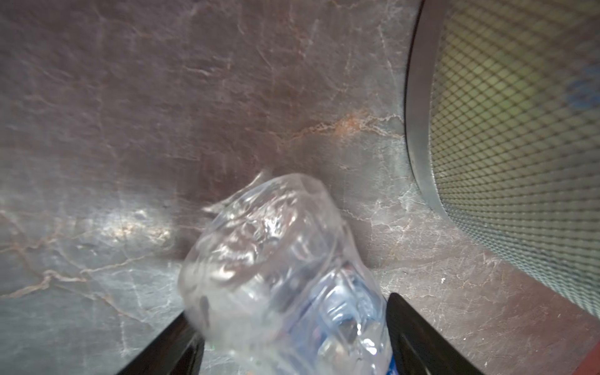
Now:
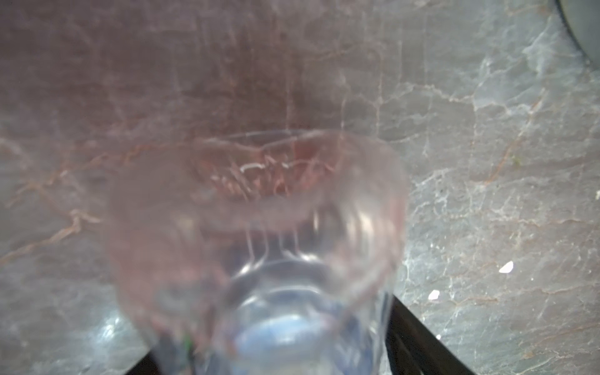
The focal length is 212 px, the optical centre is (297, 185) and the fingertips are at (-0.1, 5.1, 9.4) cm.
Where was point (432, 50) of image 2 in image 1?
[348, 191]
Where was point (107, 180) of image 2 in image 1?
[92, 249]
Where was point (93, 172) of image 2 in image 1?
[81, 242]
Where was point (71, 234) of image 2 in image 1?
[36, 290]
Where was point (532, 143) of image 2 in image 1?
[404, 248]
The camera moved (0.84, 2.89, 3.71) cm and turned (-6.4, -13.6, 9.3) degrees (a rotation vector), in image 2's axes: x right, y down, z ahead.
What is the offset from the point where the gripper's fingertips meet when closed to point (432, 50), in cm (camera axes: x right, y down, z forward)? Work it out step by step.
In image 1: (348, 191)
Lens distortion: small, but non-square pixels can throw off triangulation
Depth by eye ≈ 7.8 cm
Right of the camera ≈ 5.0 cm
Down from the camera ≈ -4.7 cm
From the fingertips = (right, down, depth) − fingertips = (5.0, -4.7, 7.8) − (-0.1, 5.1, 9.4) = (5.1, -9.8, -1.6) cm
Between the fingers? no
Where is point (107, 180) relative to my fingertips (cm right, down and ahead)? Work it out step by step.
In image 1: (92, 249)
Lens distortion: small
With the camera's turn undone = (92, 249) rotated by (6.4, 13.6, -9.3) degrees = (185, 238)
Shift in x = 185 − 107 = 78 px
Pixels from centre = 185 − 297 = -112 px
Depth = (focal length × move right − pixels from centre × move ahead) / shift = (212 × 0.84 − (-112) × 3.71) / 78 = (178.08 − (-415.52)) / 78 = 593.6 / 78 = 7.6 cm
Right of the camera = (x − centre x) × depth / focal length = (107 − 297) × 7.6 / 212 = -6.8 cm
Down from the camera = (y − centre y) × depth / focal length = (180 − 185) × 7.6 / 212 = -0.2 cm
From the fingertips = (right, down, depth) − fingertips = (-6.8, -0.2, 7.6) − (-0.1, 5.1, 9.4) = (-6.7, -5.3, -1.8) cm
Between the fingers? no
